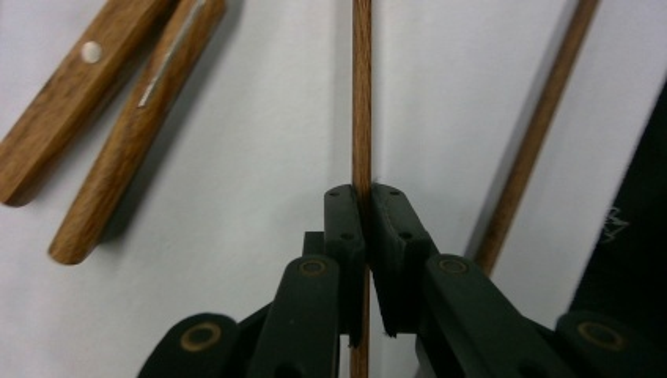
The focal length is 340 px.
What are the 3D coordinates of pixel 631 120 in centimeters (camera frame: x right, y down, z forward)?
(9.5, -2.2, 10.8)

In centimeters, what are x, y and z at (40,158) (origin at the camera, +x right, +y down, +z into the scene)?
(-9.4, -1.0, 10.8)

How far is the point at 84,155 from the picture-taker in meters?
0.119

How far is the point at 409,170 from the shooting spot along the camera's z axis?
11.4cm

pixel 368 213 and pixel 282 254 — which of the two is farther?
pixel 282 254

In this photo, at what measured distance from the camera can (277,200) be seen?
117mm

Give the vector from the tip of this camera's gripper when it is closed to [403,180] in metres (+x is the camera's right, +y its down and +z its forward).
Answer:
(0.014, -0.010, 0.001)

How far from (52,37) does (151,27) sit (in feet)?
0.138

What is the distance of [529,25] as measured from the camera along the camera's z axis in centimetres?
10.6

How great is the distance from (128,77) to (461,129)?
11.0 centimetres

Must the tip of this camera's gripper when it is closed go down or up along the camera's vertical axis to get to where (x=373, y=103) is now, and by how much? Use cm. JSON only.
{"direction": "up", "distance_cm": 3.5}

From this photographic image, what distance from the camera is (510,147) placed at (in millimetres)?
111

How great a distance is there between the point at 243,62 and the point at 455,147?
7.5 centimetres

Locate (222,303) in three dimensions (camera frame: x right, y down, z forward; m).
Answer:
(-0.040, 0.041, 0.124)

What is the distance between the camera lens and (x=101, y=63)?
10.1 cm

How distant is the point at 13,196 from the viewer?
11.2cm

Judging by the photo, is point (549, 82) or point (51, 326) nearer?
point (549, 82)

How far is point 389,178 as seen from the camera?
11.2cm

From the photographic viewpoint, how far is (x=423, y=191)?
0.114m

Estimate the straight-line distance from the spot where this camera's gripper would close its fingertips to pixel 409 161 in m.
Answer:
0.023

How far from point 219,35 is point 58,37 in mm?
55

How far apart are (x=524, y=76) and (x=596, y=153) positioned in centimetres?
3.5

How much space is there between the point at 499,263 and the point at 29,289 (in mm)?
172

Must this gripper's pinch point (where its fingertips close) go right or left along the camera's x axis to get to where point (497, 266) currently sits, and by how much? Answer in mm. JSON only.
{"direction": "right", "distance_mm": 47}
